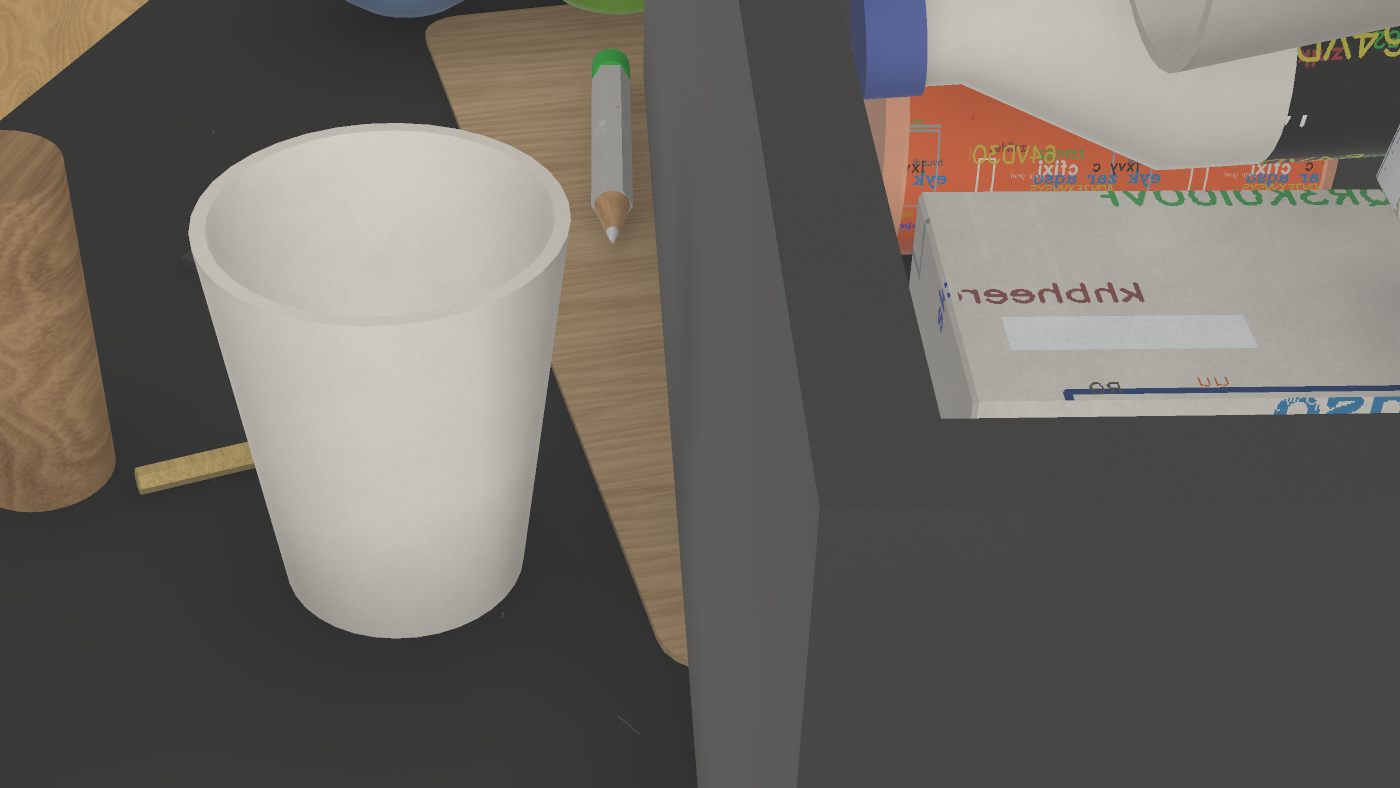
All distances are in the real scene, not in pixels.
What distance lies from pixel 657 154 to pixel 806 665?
13.18 inches

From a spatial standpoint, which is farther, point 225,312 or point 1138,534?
point 225,312

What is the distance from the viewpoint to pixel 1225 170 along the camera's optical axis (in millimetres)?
506

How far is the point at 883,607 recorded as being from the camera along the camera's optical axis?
0.212m

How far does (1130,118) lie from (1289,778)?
241 mm

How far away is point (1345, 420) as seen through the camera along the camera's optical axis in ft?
0.713

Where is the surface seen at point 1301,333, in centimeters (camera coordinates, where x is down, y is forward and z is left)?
(-1.0, 35.8, -10.1)

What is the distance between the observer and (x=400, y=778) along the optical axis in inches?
15.89

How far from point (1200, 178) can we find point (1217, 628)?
1.006 feet

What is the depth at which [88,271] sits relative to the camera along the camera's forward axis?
0.537m

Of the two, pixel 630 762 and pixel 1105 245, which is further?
pixel 630 762

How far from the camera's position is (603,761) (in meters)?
0.409

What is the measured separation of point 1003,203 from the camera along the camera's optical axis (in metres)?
0.388

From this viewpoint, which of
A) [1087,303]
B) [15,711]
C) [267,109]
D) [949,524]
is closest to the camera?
[949,524]

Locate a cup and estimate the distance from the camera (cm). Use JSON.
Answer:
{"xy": [397, 400], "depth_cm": 38.7}

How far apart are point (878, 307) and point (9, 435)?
0.900 feet

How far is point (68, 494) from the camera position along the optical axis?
46.3 centimetres

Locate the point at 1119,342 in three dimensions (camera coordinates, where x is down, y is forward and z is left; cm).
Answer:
(-0.9, 35.4, -7.0)
